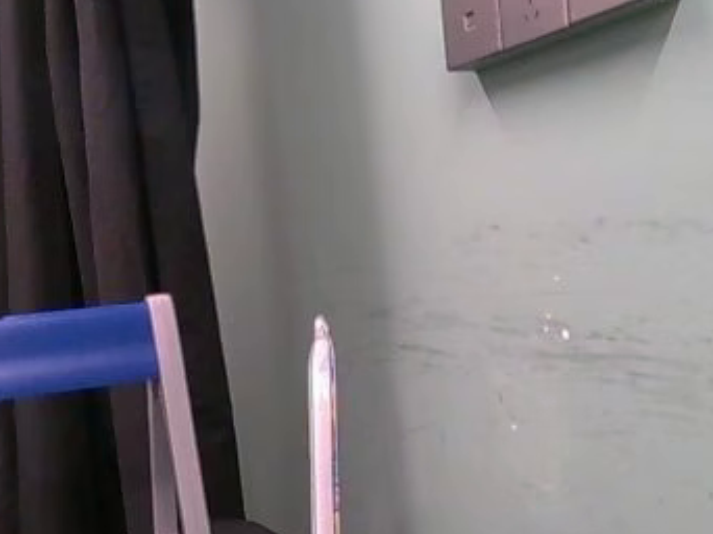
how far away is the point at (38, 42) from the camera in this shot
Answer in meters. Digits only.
1.172
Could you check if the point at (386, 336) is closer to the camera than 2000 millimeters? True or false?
True.
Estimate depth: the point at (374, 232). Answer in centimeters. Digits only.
114.5
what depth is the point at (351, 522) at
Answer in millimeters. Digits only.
1272
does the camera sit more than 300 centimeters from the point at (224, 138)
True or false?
False.
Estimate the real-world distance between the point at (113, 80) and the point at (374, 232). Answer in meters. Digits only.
0.394
